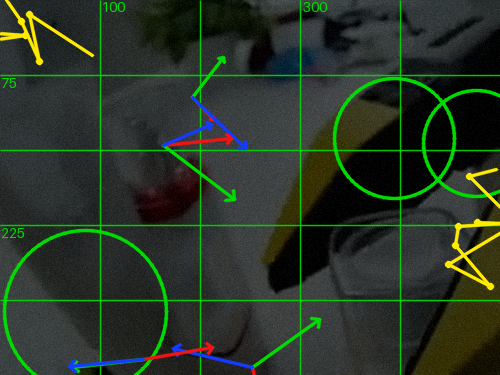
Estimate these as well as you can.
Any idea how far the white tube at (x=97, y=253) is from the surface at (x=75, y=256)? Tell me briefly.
Best guess: 0.9 cm.
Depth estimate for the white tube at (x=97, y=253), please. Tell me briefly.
Its depth is about 12.2 cm.
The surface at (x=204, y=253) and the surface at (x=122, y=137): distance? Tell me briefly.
Best guess: 5.6 cm.
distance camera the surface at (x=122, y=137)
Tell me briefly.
Roughly 14.5 cm.
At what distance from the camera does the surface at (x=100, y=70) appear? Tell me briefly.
That's 273.7 cm.
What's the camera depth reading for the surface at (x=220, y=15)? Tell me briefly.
Around 81.3 cm.
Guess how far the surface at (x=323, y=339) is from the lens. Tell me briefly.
Somewhere near 22.4 cm.
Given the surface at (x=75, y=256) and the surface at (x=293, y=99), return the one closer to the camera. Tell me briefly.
The surface at (x=75, y=256) is closer.
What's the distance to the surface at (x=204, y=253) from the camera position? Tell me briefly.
Maybe 13.1 cm.
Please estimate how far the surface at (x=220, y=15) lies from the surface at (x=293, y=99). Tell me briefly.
The distance is about 28.8 cm.
